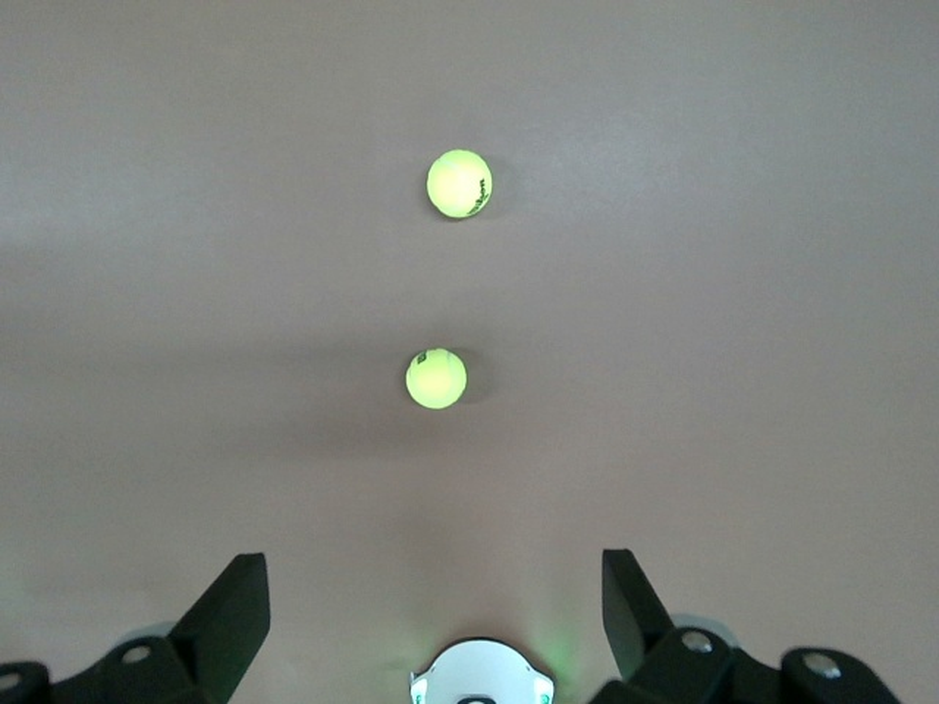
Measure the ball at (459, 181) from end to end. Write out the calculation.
Physical span ≈ 6.7 cm
Edges: (459, 150), (459, 217)
Span in pixels = 217 − 150 = 67 px
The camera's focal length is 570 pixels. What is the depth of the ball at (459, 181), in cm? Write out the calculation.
Distance from the camera = focal length × physical span / span in pixels = 570 × 6.7 / 67 = 57.0 cm
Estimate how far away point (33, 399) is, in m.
0.703
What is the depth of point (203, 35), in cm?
60.7
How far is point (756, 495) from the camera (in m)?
0.687
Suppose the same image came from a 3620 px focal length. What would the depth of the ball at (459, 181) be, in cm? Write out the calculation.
Distance from the camera = focal length × physical span / span in pixels = 3620 × 6.7 / 67 = 362.0 cm
